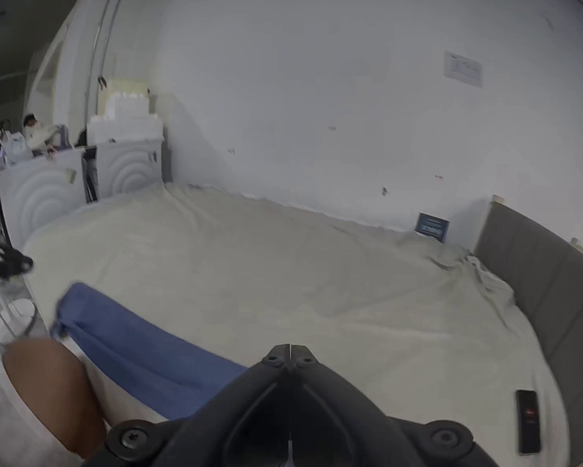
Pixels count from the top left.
[request] At what distance from the camera does the point at x=385, y=90 appear (cm)? Answer in JSON.
[reply] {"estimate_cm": 95.6}
[request] Depth-wise, how much farther is the point at x=167, y=201 than the point at x=443, y=356 (cm)? Answer in JSON.
[reply] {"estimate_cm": 69.9}
[request] what depth is the point at x=414, y=257 at
Report lengths in cm. Answer in JSON.
[reply] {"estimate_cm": 72.0}
